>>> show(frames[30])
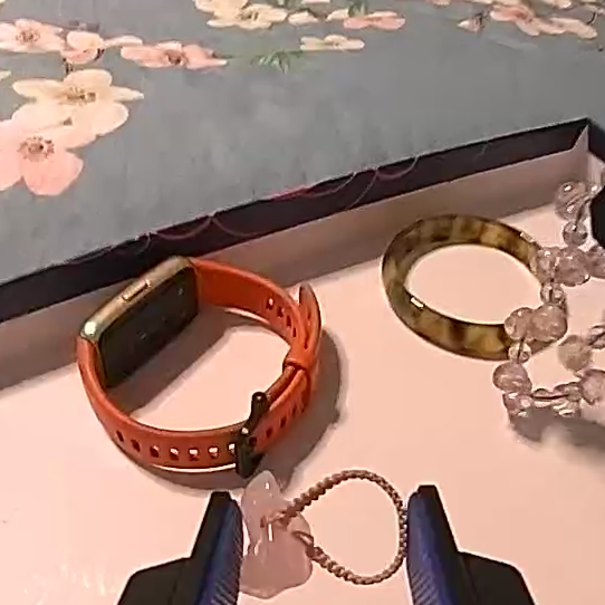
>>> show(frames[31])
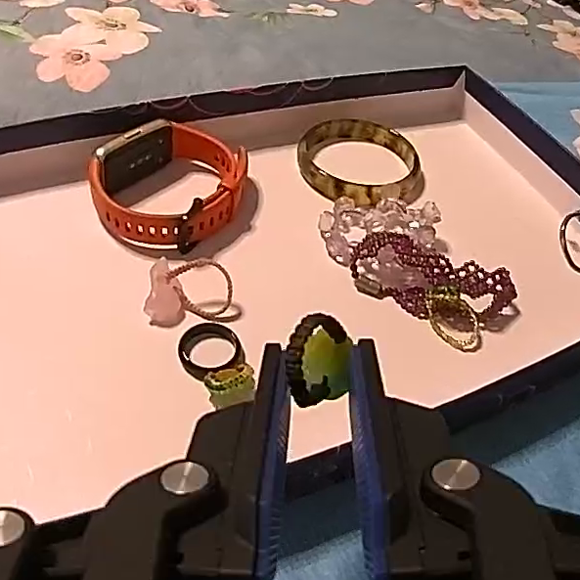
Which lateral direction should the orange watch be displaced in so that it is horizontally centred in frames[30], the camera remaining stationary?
Right

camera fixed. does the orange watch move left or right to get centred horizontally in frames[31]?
Right

